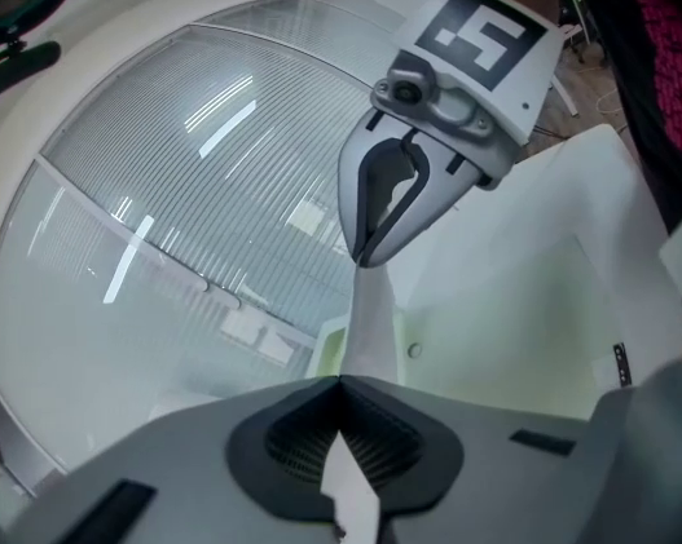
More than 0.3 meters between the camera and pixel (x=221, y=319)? yes
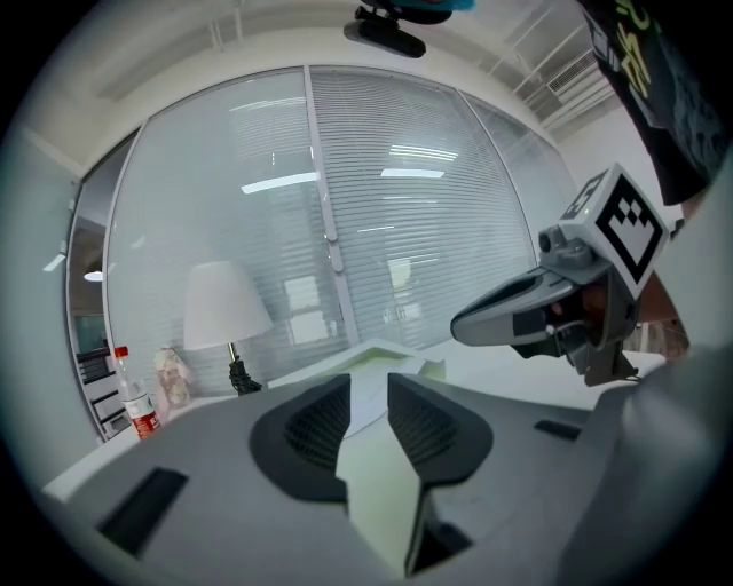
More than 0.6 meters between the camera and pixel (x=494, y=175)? yes
